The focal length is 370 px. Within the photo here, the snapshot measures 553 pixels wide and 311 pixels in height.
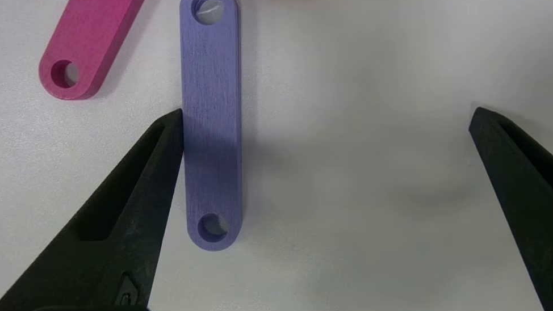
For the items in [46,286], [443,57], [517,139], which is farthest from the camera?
[443,57]

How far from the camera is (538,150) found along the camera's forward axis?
0.089 m

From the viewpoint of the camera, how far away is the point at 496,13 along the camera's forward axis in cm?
11.4

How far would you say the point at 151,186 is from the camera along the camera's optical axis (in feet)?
0.303

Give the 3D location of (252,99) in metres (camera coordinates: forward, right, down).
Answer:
(0.124, -0.008, -0.019)

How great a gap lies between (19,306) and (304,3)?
10.6 cm

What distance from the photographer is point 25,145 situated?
133 millimetres

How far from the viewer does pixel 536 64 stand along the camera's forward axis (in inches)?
4.52

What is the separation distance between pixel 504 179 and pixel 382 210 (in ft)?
0.137

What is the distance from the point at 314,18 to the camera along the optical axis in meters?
0.119

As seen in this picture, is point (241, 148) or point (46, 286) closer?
point (46, 286)

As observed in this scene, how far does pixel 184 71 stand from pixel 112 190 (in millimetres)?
48

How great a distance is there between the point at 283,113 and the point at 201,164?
32mm

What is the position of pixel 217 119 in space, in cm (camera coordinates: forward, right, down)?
(12.1, -1.9, -1.2)

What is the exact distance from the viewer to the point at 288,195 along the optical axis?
0.128m

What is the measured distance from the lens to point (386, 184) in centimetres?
12.5

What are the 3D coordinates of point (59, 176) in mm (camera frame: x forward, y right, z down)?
(134, -76, 7)

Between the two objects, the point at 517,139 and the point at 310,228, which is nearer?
the point at 517,139

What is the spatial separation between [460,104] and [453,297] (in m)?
0.069

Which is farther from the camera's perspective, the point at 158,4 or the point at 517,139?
the point at 158,4

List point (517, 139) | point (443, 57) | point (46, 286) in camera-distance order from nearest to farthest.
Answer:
point (46, 286) < point (517, 139) < point (443, 57)

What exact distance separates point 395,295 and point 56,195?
0.126 meters

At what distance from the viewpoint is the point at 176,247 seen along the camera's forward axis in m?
0.134
